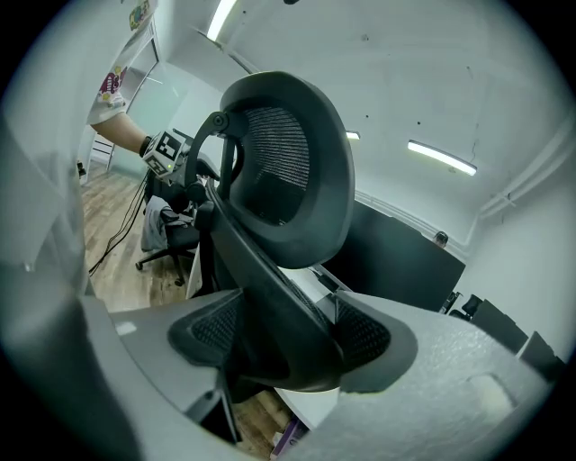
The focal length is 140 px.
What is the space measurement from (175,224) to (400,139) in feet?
11.49

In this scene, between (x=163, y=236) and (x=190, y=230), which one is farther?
(x=190, y=230)

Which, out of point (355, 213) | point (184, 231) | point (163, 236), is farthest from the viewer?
point (184, 231)

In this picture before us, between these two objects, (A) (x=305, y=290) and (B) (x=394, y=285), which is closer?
(B) (x=394, y=285)

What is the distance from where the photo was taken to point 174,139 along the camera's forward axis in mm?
217

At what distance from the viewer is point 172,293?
2.594 ft

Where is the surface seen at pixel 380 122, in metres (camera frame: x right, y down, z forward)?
(1.673, -1.901, 1.848)

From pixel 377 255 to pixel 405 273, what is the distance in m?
0.11

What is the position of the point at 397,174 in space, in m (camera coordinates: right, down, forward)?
(2.206, -1.049, 2.240)

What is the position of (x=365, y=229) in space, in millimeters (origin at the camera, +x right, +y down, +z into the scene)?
(284, 12, 463)

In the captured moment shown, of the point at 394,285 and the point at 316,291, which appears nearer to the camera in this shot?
the point at 394,285

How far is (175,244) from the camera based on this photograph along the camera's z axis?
776mm

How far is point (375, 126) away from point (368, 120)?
18.5cm

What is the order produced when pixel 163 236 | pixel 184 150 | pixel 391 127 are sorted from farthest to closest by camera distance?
pixel 391 127 > pixel 163 236 > pixel 184 150

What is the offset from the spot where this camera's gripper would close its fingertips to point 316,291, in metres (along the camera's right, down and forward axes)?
(0.128, 0.236, 0.453)

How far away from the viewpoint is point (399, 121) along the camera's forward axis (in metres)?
1.56

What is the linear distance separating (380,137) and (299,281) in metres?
3.13

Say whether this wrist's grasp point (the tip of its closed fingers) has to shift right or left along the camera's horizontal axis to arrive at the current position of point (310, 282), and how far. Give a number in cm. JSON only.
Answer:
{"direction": "right", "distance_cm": 10.8}

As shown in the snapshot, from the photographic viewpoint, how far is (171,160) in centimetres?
22.5

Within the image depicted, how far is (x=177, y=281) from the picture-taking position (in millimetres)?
891

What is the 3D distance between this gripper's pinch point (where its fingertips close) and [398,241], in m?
0.47

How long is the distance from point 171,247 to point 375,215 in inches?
46.50

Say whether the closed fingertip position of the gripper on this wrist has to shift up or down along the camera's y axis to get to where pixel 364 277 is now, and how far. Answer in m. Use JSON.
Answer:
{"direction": "down", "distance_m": 0.133}

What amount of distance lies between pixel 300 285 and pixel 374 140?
3223 mm

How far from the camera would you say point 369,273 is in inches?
16.83

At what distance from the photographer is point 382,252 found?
0.41m

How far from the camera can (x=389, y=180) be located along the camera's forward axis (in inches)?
93.60
